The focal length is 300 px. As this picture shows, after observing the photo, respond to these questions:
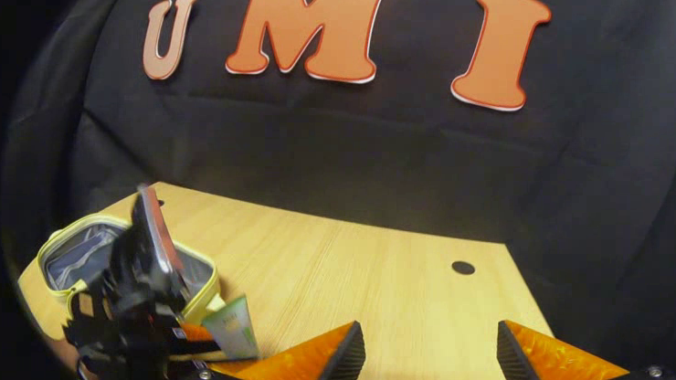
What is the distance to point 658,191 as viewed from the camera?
16.38 inches

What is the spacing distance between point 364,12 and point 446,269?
2.032ft

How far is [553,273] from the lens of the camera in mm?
618

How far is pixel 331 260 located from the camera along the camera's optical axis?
57.5 centimetres

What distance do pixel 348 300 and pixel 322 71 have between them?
49.6 centimetres

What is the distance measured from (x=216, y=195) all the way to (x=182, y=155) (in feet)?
0.575

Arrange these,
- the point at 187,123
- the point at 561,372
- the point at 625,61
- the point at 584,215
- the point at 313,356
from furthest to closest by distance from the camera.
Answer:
the point at 187,123
the point at 584,215
the point at 625,61
the point at 313,356
the point at 561,372

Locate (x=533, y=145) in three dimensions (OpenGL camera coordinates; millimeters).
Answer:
(400, 111, -507)

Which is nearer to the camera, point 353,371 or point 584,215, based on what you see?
point 353,371

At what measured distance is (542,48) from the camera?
0.416 m

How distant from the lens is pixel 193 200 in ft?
2.573

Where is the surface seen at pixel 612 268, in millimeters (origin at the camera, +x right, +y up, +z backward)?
(760, -263, -536)

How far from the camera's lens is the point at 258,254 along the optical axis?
0.584 metres

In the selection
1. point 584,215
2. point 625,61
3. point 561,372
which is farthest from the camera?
point 584,215

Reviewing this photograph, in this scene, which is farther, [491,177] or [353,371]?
[491,177]

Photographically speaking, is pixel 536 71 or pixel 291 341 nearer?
pixel 291 341

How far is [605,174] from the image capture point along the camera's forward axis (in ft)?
1.538

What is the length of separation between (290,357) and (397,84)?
552mm

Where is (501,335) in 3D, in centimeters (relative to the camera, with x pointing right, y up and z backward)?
(8.0, -8.9, -11.9)

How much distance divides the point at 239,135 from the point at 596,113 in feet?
2.717

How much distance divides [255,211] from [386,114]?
430mm

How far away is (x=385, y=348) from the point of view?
0.362 metres

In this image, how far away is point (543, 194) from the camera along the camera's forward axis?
545 millimetres
